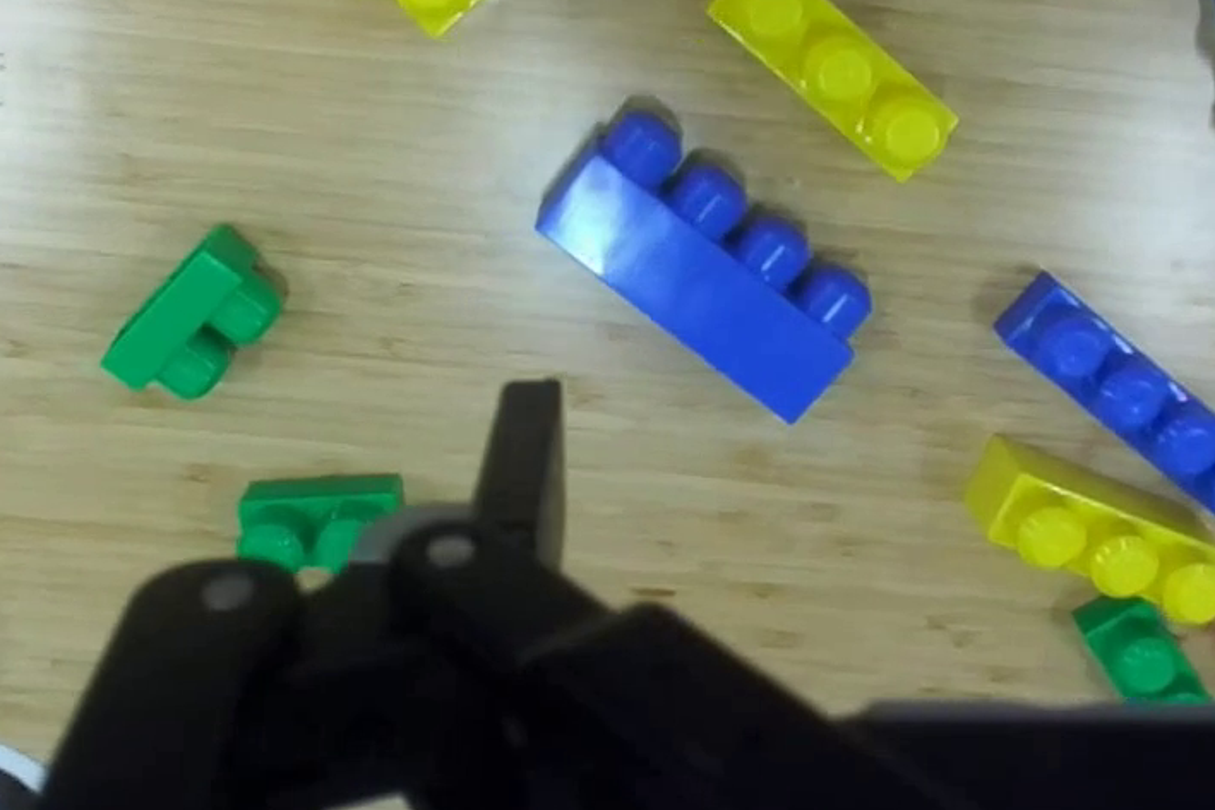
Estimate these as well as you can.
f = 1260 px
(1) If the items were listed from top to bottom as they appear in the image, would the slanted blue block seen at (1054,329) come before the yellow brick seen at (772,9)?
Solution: No.
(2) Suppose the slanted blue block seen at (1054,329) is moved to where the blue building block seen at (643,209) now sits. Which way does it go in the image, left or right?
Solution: Left.
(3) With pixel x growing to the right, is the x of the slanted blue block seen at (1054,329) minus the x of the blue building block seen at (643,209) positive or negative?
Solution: Positive.
